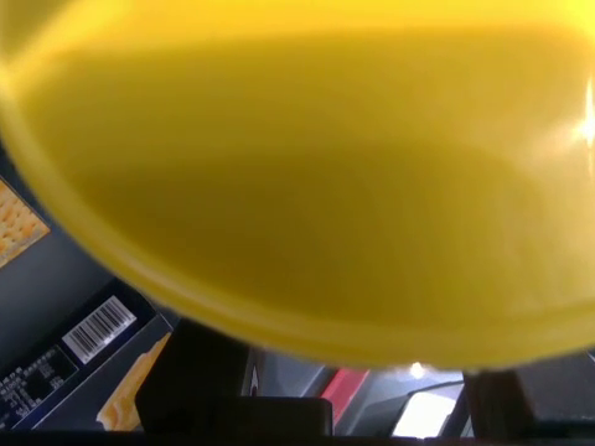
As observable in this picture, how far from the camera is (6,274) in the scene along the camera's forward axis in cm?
32.6

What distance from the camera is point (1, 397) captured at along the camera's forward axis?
0.208m

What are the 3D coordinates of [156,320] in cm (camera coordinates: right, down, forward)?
(-7.9, 5.5, 23.5)

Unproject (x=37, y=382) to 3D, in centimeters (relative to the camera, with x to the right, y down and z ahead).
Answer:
(-13.1, 8.0, 21.0)

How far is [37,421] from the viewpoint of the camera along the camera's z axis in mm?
204

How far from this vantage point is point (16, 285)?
32.5 centimetres

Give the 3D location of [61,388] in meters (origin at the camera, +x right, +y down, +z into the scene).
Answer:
(-0.119, 0.084, 0.210)

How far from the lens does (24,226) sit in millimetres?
324

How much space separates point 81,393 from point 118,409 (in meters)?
0.041

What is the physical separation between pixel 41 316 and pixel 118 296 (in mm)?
135

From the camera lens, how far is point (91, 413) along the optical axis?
23.0cm

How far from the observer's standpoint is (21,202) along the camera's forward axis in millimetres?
315

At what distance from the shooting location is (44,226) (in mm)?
338

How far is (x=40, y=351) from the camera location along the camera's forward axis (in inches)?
8.50
